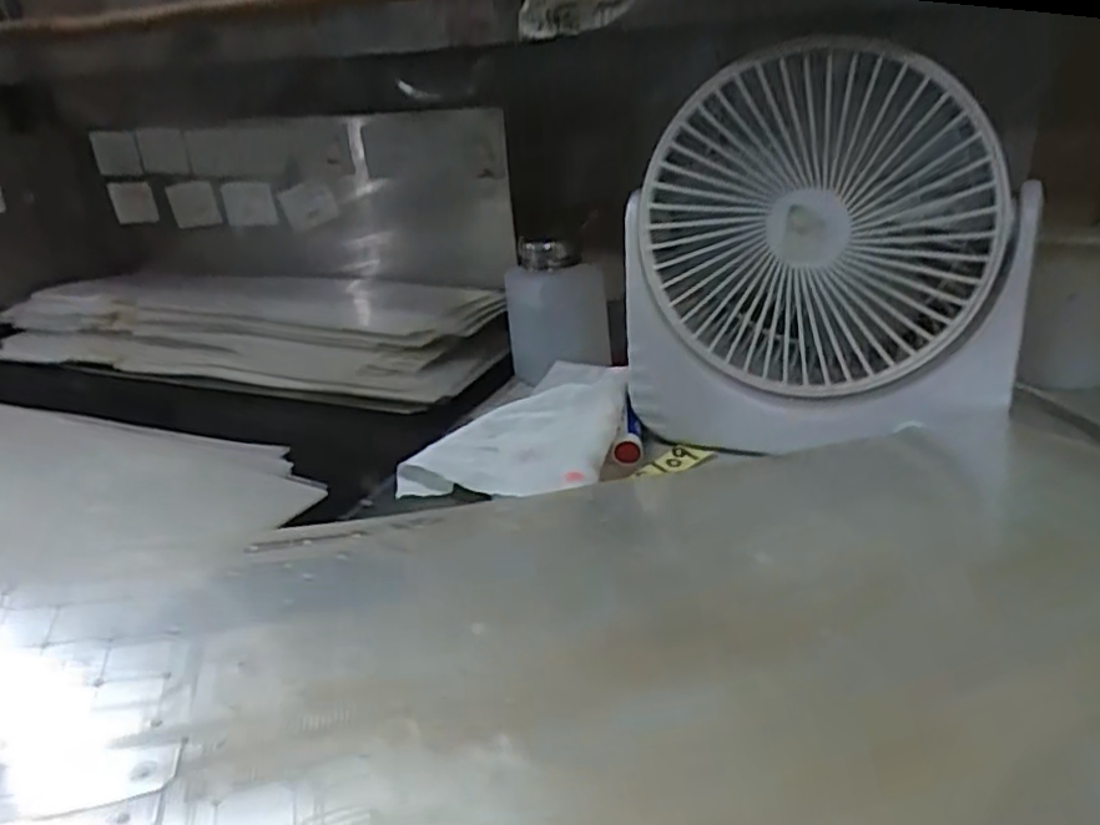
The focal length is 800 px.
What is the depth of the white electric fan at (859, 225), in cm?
40.8
